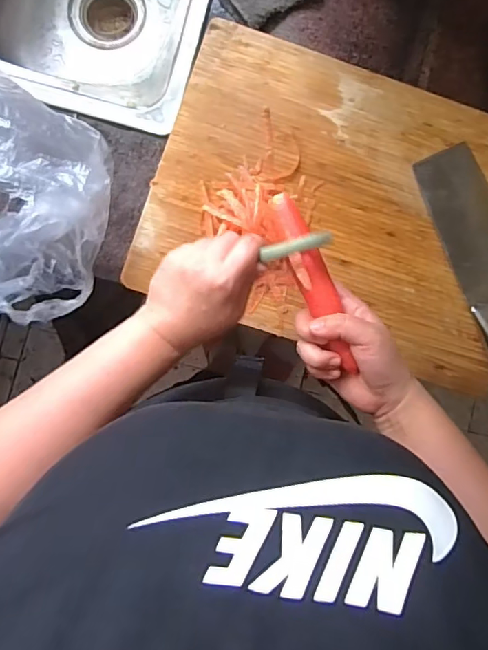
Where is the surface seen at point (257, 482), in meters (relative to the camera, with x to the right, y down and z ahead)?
(0.010, 0.074, 0.255)

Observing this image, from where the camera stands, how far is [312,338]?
15.86 inches

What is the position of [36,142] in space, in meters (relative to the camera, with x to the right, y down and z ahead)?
(-0.181, -0.168, 0.429)

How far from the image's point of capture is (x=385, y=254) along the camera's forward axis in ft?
1.783

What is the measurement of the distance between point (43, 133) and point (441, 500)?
0.426 meters

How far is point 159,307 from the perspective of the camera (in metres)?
0.413

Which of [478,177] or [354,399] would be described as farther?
[478,177]

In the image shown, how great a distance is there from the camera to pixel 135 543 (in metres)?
0.233

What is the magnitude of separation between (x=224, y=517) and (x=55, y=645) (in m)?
0.076

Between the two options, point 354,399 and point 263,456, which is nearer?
point 263,456

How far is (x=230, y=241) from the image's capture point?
40.3 centimetres

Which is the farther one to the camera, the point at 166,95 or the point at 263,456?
the point at 166,95

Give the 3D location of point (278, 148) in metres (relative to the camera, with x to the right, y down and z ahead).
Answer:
(0.043, -0.211, 0.532)

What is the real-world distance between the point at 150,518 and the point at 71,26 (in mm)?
734

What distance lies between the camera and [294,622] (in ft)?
0.707

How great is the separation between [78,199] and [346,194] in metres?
0.290

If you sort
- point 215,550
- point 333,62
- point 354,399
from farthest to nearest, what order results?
point 333,62 > point 354,399 > point 215,550

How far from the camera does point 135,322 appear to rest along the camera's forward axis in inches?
16.45

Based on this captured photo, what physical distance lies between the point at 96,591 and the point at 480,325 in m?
0.475

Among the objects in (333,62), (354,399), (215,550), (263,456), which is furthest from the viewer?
(333,62)

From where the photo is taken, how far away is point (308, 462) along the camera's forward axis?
26.6 cm

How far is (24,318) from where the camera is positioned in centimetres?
53.2

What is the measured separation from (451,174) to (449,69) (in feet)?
0.462
